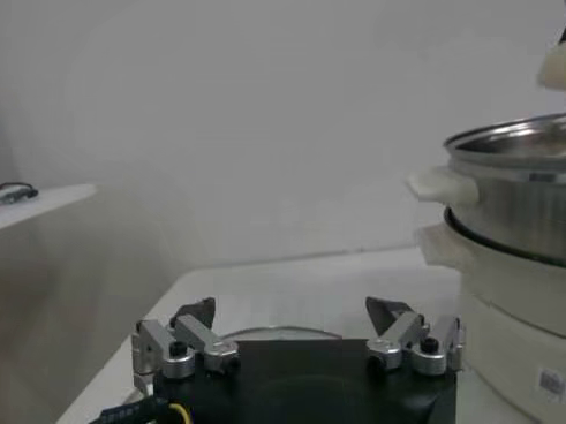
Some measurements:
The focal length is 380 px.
the spot at (248,24) depth from viewpoint: 63.3 cm
the spot at (10,151) depth from viewpoint: 74.2 cm
the spot at (383,145) depth from viewpoint: 65.9 cm
the spot at (263,25) depth from viewpoint: 63.0 cm
the spot at (242,141) depth from viewpoint: 68.5 cm
the spot at (340,89) depth from viewpoint: 64.3 cm
the spot at (231,325) observed depth: 53.0 cm
distance between the spot at (383,145) and the spot at (248,24): 30.6 cm
